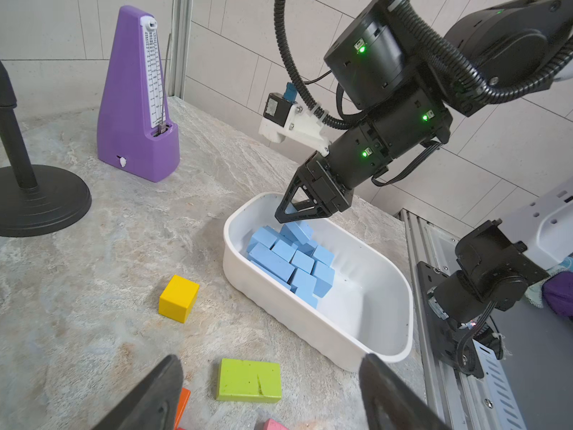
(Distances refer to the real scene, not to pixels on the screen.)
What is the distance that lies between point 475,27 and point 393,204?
1.557ft

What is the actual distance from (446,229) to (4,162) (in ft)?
2.806

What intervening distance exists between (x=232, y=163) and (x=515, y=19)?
423mm

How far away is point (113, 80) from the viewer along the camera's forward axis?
0.308m

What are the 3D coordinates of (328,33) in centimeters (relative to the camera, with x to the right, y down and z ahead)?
(8.6, -35.6, 52.8)

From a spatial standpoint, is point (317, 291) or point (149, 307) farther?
point (317, 291)

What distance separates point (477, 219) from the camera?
1.988ft

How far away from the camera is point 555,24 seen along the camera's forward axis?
0.606 ft

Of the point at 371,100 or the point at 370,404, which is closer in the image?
the point at 370,404

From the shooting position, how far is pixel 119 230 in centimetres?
28.9

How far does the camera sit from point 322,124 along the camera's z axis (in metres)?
0.287

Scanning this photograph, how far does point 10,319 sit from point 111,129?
24.9 cm

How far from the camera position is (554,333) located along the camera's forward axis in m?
0.471

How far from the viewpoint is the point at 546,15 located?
0.183 meters

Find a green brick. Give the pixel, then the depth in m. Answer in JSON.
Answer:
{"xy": [249, 379], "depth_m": 0.214}

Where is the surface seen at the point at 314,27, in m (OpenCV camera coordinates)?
(0.058, -0.371, 0.530)

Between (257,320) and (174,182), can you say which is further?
(174,182)

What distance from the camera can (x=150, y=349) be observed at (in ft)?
0.697
